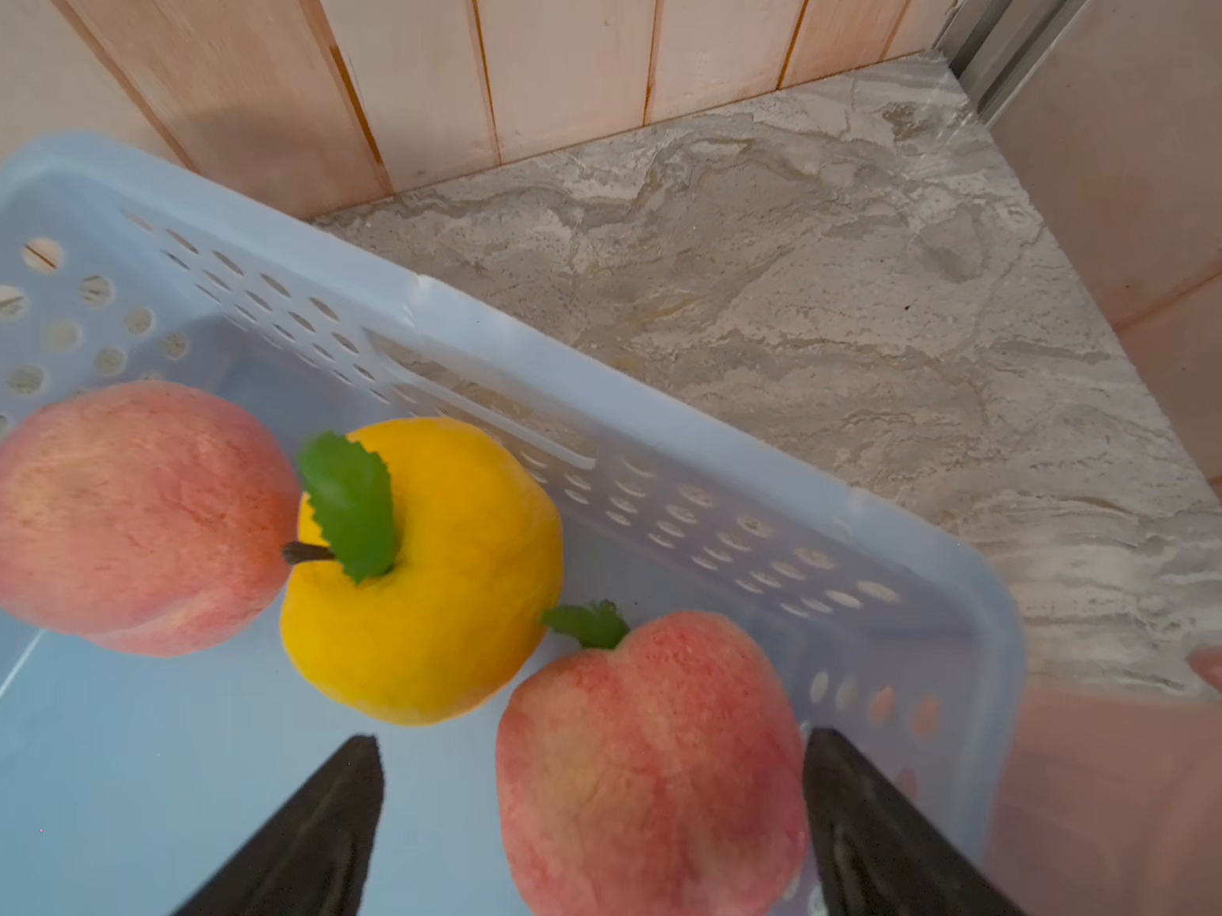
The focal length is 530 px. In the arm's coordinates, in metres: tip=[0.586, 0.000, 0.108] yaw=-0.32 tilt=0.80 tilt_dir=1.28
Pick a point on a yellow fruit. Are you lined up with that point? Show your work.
Yellow fruit: pixel (436, 588)
Spot straight below the gripper: (595, 750)
Gap right in the image ≈ -0.035 m
Gap up in the image ≈ 0.030 m
Image right, in the arm's axes = (cos(yaw), sin(yaw)) = (cos(-0.32), sin(-0.32)) = (0.949, -0.315)
Image up, in the arm's axes = (-sin(yaw), cos(yaw)) = (0.315, 0.949)
Move = gap right · image right + gap up · image up = -0.035 · (0.949, -0.315) + 0.030 · (0.315, 0.949) = (-0.024, 0.039) m
Goal = tip + move = (0.586, 0.000) + (-0.024, 0.039) = (0.562, 0.039) m
Distance to move = √((-0.024)² + 0.039²) = 0.046 m
Lined up (within 0.02 m)? 0.046 ≥ 0.02, so no
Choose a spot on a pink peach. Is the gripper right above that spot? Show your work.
Pink peach: pixel (649, 777)
Spot straight below the gripper: (595, 750)
Gap right in the image ≈ 0.012 m
Gap up in the image ≈ -0.004 m
Image right, in the arm's axes = (cos(yaw), sin(yaw)) = (cos(-0.32), sin(-0.32)) = (0.949, -0.315)
Image up, in the arm's axes = (-sin(yaw), cos(yaw)) = (0.315, 0.949)
Move = gap right · image right + gap up · image up = 0.012 · (0.949, -0.315) + (-0.004) · (0.315, 0.949) = (0.010, -0.008) m
Goal = tip + move = (0.586, 0.000) + (0.010, -0.008) = (0.596, -0.008) m
Distance to move = √(0.010² + (-0.008)²) = 0.013 m
Lined up (within 0.02 m)? 0.013 < 0.02, so yes
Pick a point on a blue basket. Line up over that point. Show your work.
Blue basket: pixel (722, 524)
Spot straight below the gripper: (595, 750)
Gap right in the image ≈ 0.033 m
Gap up in the image ≈ 0.048 m
Image right, in the arm's axes = (cos(yaw), sin(yaw)) = (cos(-0.32), sin(-0.32)) = (0.949, -0.315)
Image up, in the arm's axes = (-sin(yaw), cos(yaw)) = (0.315, 0.949)
Move = gap right · image right + gap up · image up = 0.033 · (0.949, -0.315) + 0.048 · (0.315, 0.949) = (0.046, 0.035) m
Goal = tip + move = (0.586, 0.000) + (0.046, 0.035) = (0.632, 0.035) m
Distance to move = √(0.046² + 0.035²) = 0.058 m
Already lined up (within 0.02 m)? 0.058 ≥ 0.02, so no
